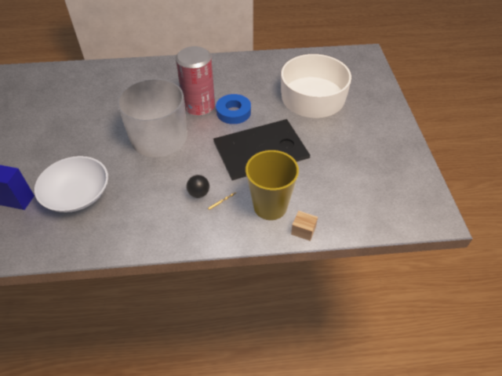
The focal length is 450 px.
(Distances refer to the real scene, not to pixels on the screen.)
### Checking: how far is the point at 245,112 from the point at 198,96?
9.5 centimetres.

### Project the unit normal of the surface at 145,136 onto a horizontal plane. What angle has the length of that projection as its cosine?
2 deg.

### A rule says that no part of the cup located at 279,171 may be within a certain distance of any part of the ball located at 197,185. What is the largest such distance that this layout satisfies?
7.4 centimetres.

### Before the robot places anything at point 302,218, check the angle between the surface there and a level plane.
0 deg.

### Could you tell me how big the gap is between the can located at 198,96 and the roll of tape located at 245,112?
0.6 centimetres.

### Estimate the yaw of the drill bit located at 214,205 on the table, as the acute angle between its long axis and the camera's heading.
52 deg.

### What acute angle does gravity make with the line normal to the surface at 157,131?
88 deg.

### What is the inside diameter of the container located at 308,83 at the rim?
13.3 centimetres.

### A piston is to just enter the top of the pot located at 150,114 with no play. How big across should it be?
11.0 centimetres.

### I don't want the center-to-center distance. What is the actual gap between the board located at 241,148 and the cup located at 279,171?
4.8 centimetres.

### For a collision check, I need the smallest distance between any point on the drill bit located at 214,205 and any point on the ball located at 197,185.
2.0 centimetres.

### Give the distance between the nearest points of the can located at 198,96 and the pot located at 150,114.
2.3 centimetres.

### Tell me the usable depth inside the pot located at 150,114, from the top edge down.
9.0 centimetres.

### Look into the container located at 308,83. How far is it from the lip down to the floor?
5.4 centimetres.

